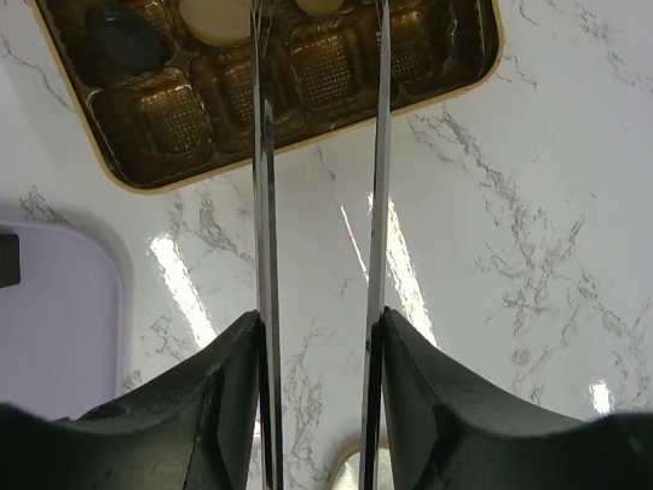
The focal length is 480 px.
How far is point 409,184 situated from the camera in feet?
0.90

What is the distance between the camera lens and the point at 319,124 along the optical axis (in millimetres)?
208

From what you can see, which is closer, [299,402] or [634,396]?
[299,402]

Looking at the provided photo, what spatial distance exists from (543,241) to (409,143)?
0.349 feet

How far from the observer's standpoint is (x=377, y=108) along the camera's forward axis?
0.19 meters

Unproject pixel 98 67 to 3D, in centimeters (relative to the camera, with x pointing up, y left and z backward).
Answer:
(7.4, 9.5, -19.8)

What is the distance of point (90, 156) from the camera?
0.25 metres

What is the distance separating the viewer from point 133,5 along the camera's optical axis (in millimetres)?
210

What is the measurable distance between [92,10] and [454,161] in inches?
7.61

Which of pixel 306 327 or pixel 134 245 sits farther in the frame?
pixel 306 327

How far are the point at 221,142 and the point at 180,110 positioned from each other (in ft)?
0.09

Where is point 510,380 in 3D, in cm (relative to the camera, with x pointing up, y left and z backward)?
(-9.0, -12.2, -31.1)

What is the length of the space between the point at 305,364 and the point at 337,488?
9.4 cm

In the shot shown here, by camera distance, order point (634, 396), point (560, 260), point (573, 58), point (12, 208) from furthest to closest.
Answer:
point (634, 396), point (560, 260), point (573, 58), point (12, 208)

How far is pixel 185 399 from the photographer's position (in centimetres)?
7.9

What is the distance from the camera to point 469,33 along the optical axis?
0.22m

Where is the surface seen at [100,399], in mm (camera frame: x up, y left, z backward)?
(-91, 132, -273)

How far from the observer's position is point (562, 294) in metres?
0.30

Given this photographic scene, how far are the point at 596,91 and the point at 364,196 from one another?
15.0 centimetres

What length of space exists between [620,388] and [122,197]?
1.135 ft

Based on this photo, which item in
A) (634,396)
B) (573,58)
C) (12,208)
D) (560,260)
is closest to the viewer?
(12,208)

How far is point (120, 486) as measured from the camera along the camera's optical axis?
0.169 ft
